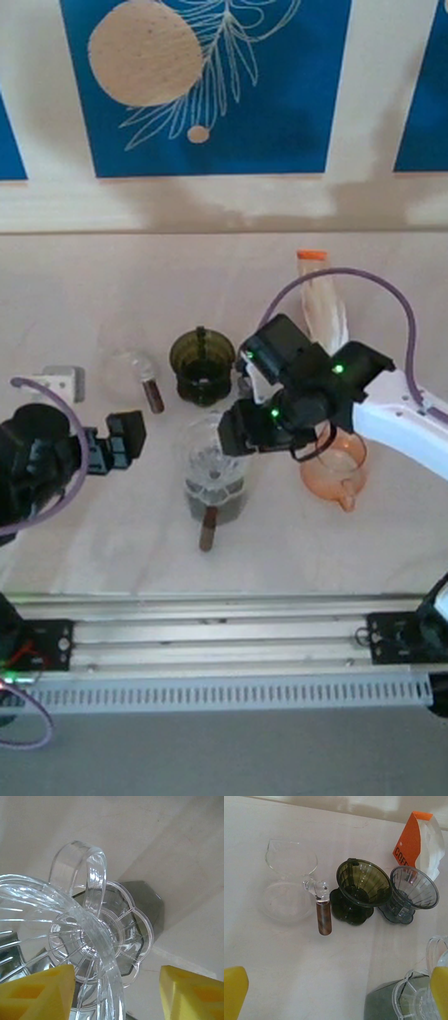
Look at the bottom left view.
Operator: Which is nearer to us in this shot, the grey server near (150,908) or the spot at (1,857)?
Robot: the grey server near (150,908)
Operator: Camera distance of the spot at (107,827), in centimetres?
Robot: roughly 23.6 cm
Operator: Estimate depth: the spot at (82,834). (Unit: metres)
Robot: roughly 0.252 m
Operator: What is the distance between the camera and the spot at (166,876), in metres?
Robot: roughly 0.218 m
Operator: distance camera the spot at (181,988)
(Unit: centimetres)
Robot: roughly 6.7 cm
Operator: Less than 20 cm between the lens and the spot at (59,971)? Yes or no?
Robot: yes
